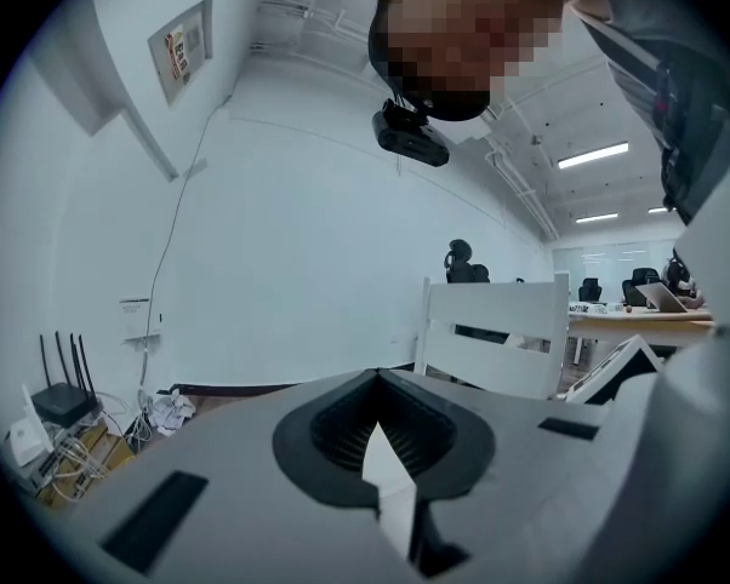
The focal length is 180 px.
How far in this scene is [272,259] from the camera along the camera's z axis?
1.132 metres

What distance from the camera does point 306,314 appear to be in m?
1.251

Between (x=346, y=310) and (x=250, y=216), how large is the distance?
0.948m

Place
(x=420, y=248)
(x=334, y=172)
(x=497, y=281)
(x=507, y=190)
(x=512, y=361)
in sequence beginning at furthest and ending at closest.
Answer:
(x=507, y=190), (x=497, y=281), (x=420, y=248), (x=334, y=172), (x=512, y=361)

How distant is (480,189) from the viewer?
2.264 metres

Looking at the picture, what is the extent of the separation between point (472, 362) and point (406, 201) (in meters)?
1.642

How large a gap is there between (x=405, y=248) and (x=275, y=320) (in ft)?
4.013

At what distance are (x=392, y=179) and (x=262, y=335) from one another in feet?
5.526

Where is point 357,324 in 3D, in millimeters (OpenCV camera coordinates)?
(-62, 253, 1429)

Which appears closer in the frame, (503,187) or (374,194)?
(374,194)

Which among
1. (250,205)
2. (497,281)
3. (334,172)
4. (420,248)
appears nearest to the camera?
(250,205)

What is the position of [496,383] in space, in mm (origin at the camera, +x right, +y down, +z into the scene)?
(255, 183, 292)

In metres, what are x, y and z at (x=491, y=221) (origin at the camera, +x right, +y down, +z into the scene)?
(1.990, -1.107, 2.404)

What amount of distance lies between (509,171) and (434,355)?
311.9 centimetres

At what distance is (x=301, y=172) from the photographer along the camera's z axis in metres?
1.176

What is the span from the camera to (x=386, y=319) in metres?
1.551

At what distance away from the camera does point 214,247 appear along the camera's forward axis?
95.7 cm

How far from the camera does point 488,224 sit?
233.6cm

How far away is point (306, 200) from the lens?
1211 millimetres

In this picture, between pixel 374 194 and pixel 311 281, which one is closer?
pixel 311 281

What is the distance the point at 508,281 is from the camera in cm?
269.9

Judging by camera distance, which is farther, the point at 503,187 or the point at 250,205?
the point at 503,187

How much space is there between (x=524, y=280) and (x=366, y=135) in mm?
3989
